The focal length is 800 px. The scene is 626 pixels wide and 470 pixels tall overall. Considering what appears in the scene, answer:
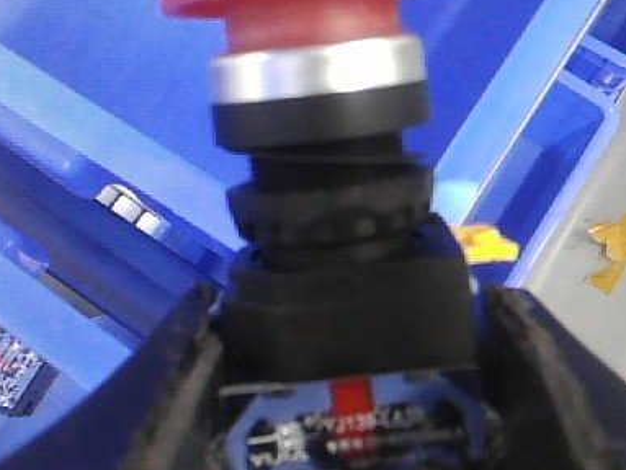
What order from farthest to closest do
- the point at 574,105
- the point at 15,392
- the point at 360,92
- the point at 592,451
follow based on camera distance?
the point at 574,105, the point at 15,392, the point at 360,92, the point at 592,451

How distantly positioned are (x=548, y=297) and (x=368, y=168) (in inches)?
43.64

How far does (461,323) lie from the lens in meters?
0.108

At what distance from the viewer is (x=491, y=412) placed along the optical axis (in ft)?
0.368

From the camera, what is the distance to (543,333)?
0.106 m

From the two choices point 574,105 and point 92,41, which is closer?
point 92,41

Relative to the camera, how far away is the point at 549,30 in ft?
0.822

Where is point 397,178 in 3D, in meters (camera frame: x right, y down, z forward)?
(0.012, -0.008, 0.108)

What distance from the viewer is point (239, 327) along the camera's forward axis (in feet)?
0.367

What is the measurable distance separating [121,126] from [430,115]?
15.0 cm

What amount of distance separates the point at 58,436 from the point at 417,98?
61mm

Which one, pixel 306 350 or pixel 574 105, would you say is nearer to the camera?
pixel 306 350

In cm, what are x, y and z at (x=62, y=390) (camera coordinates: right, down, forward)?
(-11.3, 7.0, 38.0)

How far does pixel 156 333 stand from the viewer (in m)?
0.110

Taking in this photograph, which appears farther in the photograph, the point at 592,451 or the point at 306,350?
the point at 306,350

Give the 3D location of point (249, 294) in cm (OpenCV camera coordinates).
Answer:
(-0.9, 0.8, 11.0)

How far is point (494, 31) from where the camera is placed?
0.425 m

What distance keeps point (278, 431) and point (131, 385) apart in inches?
0.98

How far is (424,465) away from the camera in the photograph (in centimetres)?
11.2

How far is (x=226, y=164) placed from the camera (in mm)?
406

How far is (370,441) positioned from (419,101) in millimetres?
47

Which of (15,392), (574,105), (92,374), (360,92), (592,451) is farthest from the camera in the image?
(574,105)
